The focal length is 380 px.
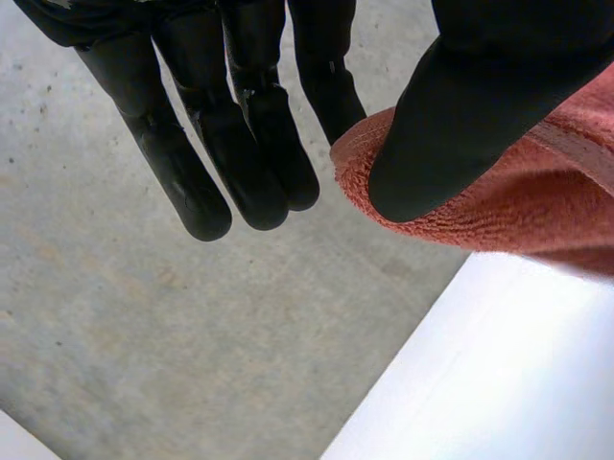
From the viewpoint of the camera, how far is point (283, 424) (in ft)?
2.162

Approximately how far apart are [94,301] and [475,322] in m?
0.616

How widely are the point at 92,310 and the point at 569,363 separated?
26.66 inches

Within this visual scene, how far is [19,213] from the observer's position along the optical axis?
63.4cm

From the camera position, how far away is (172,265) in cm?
66.2

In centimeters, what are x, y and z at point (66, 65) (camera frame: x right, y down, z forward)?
(-43.7, -30.4, 67.5)

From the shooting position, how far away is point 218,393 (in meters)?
0.649

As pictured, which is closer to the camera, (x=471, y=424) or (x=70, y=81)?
(x=471, y=424)

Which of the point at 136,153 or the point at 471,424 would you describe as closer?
the point at 471,424

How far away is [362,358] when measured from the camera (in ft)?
2.274

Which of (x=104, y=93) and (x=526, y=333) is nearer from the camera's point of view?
(x=526, y=333)

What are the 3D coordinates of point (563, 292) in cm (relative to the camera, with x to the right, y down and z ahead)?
(30.4, 7.1, 44.3)

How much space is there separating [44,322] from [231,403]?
1.119ft

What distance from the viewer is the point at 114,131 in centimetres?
67.4

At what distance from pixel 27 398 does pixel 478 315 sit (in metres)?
0.725

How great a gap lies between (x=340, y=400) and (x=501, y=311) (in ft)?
1.072

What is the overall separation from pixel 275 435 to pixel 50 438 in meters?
0.364

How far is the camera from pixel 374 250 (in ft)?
2.366

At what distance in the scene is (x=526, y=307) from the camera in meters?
0.481

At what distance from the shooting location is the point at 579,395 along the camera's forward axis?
336 mm

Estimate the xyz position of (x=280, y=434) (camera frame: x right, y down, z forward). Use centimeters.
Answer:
(-4.8, 35.4, 65.6)
